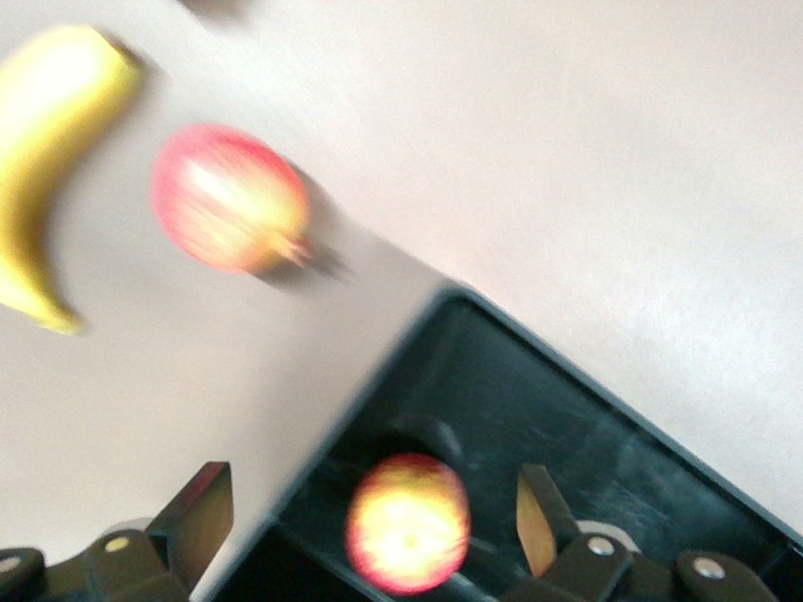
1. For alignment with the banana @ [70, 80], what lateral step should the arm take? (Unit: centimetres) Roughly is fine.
Measured sideways from the fingers, the position of the banana @ [70, 80] is 18 cm left.
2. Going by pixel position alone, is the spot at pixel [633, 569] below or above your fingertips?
The spot at pixel [633, 569] appears below the fingertips in the 2D image.
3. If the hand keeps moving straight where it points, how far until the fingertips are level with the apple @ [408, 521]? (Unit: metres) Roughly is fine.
The axial distance from the jaws to the apple @ [408, 521] is 0.10 m.
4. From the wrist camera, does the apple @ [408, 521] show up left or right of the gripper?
The apple @ [408, 521] lies to the gripper's right.
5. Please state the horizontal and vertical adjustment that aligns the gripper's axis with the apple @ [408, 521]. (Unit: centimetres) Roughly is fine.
The in-plane displacement from the gripper axis to the apple @ [408, 521] amounts to 1 cm right and 7 cm down.
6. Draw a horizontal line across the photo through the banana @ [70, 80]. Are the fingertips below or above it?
The fingertips appear below the banana @ [70, 80] in the photo.
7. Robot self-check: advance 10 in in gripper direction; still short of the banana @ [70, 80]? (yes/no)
no
